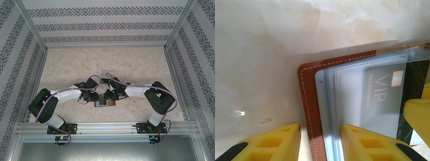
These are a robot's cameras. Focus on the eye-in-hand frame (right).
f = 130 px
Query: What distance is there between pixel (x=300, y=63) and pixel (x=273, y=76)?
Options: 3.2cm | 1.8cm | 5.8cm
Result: 1.8cm
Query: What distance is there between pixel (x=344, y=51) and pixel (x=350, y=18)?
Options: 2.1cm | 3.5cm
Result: 2.1cm
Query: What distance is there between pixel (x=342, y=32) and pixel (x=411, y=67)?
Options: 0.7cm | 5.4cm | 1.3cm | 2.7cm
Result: 5.4cm
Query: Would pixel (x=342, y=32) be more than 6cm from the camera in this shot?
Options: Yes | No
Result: Yes
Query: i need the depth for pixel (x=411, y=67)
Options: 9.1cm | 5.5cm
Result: 9.1cm
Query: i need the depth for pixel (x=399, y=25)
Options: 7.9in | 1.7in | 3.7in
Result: 3.7in
